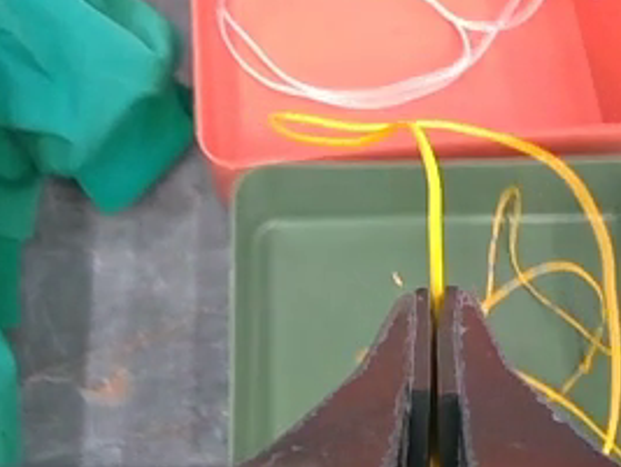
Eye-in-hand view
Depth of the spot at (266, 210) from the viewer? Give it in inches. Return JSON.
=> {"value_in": 16.2}
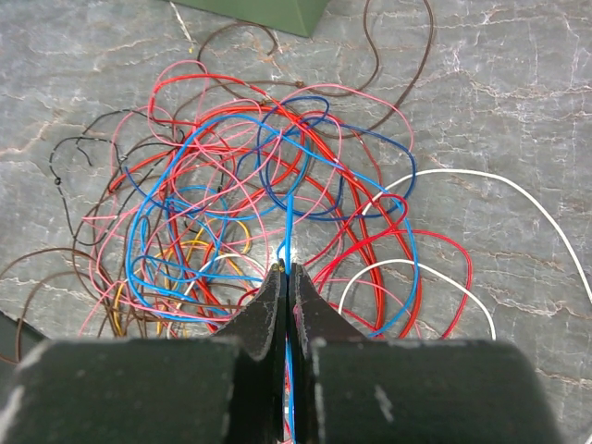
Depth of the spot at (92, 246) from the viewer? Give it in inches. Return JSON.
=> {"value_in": 12.4}
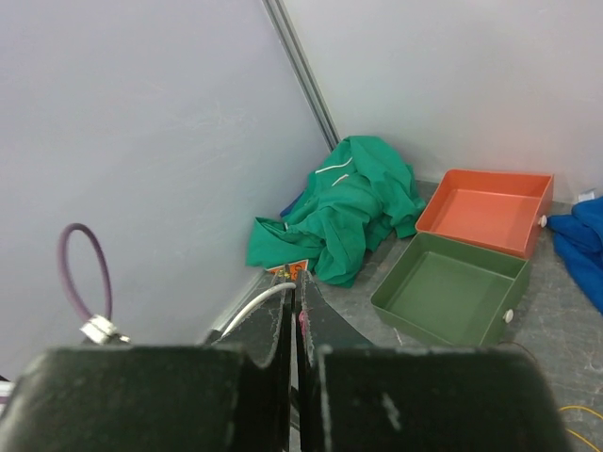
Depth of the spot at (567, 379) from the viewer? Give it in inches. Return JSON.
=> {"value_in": 19.7}
